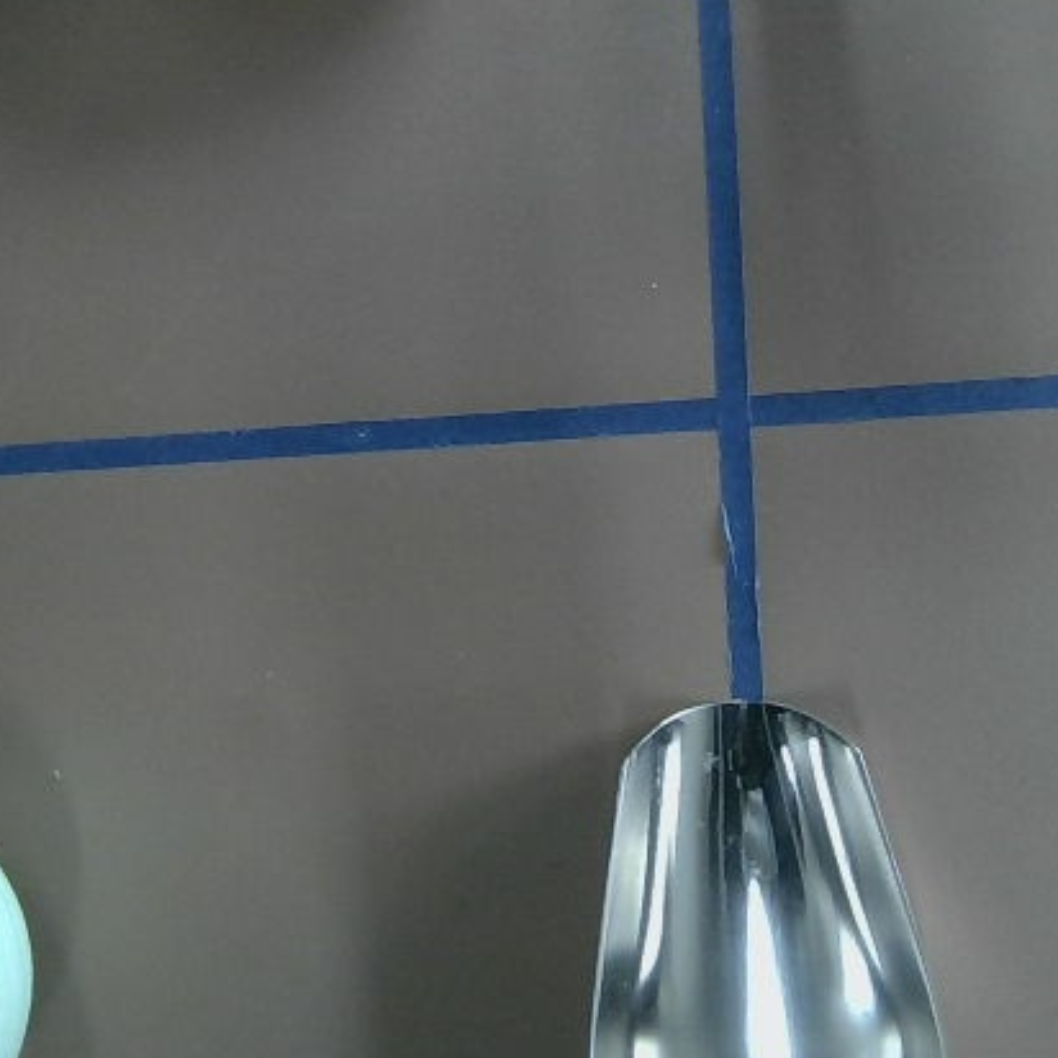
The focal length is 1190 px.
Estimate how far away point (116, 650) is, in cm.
39.0
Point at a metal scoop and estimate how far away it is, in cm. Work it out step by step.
Pixel: (763, 1025)
Endpoints: (604, 932), (912, 932)
Apparent span = 912 - 604 = 308 px
Physical span ≈ 9.1 cm
Depth = focal length * physical span / apparent span = 1190 * 9.1 / 308 = 35.2 cm
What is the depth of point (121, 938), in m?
0.388
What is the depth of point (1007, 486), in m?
0.363
